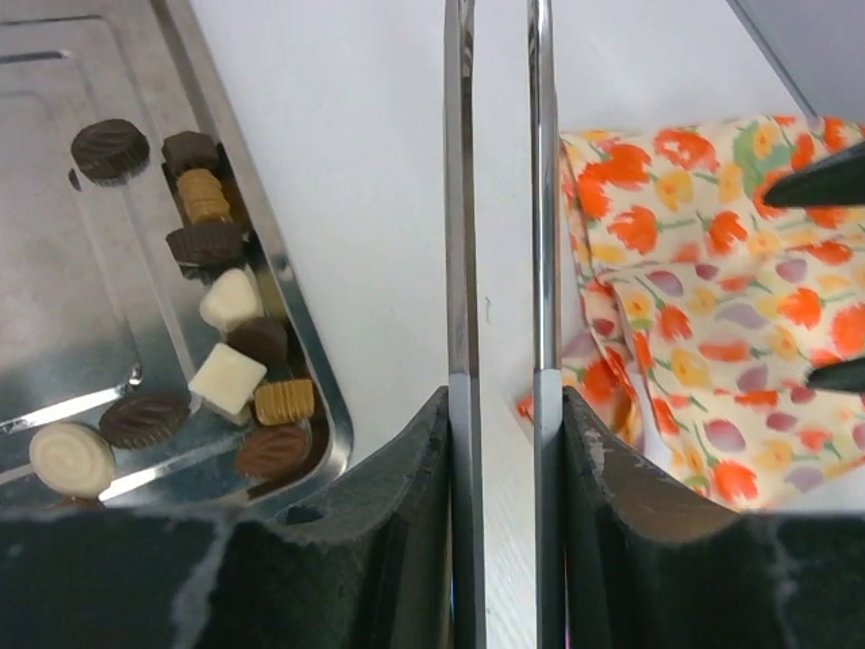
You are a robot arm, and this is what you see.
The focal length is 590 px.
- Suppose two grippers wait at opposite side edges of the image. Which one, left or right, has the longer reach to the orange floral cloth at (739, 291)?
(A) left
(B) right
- (A)
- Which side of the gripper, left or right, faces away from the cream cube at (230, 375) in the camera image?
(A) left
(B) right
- (B)
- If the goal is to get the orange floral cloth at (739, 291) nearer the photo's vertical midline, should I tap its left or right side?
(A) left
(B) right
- (B)
